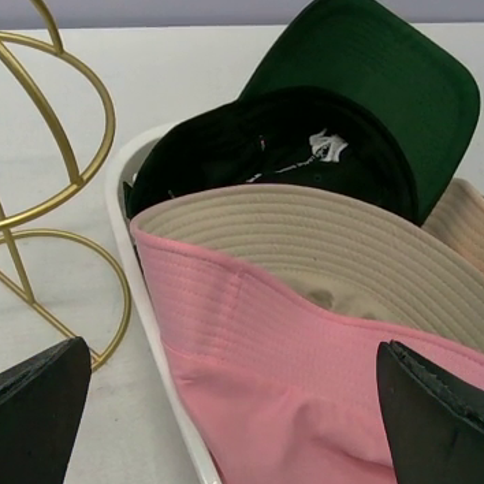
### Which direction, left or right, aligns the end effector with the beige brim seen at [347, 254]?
Measured against the claw, the beige brim seen at [347, 254] lies right.

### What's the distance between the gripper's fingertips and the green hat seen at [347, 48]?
The green hat sits 32.4 cm from the gripper's fingertips.

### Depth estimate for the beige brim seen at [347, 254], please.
Relative to the camera, the beige brim seen at [347, 254] sits at a depth of 36.0 cm.

